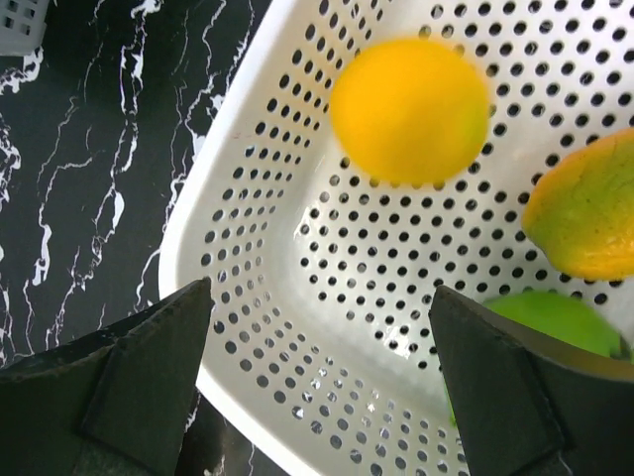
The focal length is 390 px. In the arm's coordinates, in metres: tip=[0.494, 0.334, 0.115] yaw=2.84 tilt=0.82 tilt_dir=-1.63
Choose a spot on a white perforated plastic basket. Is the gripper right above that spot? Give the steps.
White perforated plastic basket: at (324, 260)
Going straight down, the gripper lands at: (356, 261)
Error right in the picture ≈ -0.021 m
Error up in the picture ≈ 0.000 m
Picture right, in the arm's axes = (cos(yaw), sin(yaw)) = (cos(2.84), sin(2.84)) = (-0.955, 0.297)
Picture up, in the arm's axes = (-sin(yaw), cos(yaw)) = (-0.297, -0.955)
Move = error right × picture right + error up × picture up = -0.021 × (-0.955, 0.297) + 0.000 × (-0.297, -0.955) = (0.020, -0.006) m
New position = tip + move = (0.494, 0.334) + (0.020, -0.006) = (0.514, 0.328) m
Length of the move = √(0.020² + (-0.006)²) = 0.021 m
Lined up (within 0.02 m)? 0.021 ≥ 0.02, so no
